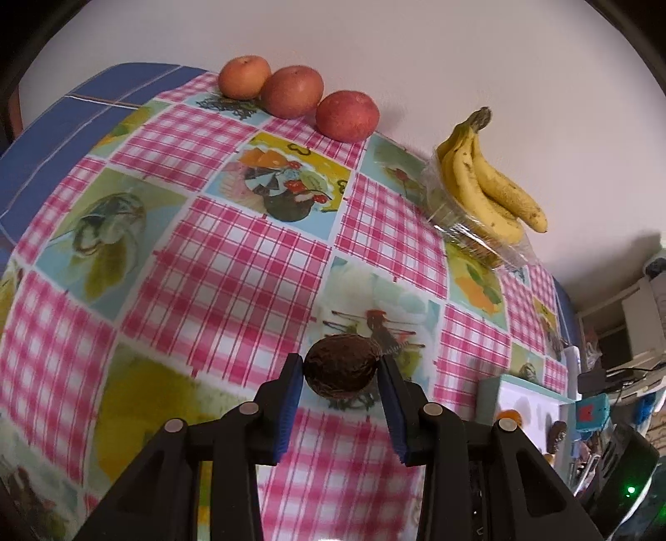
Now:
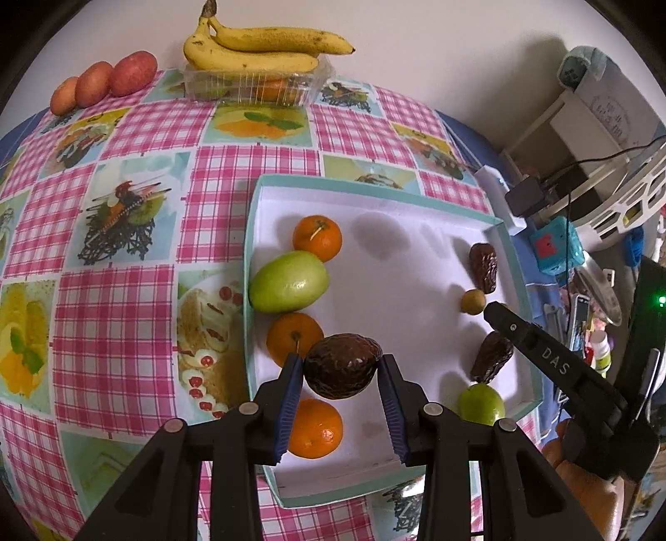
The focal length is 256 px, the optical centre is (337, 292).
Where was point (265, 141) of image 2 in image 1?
[486, 316]
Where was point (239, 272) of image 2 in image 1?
hidden
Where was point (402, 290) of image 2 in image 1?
hidden
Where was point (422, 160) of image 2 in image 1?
[547, 344]
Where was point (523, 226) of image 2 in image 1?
[580, 399]
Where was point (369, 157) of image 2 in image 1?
[529, 345]
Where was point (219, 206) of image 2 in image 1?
[459, 380]
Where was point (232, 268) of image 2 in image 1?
hidden
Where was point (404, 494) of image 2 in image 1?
out of view
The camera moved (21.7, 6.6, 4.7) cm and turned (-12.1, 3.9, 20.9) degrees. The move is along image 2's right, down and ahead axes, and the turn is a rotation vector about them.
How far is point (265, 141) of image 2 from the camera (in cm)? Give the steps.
Same point in image 1: (486, 316)
Lens distortion: too large to triangulate
Estimated depth ≈ 22.0 cm
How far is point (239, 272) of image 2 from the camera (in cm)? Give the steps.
Same point in image 1: hidden, so can't triangulate
Estimated depth ≈ 18.0 cm
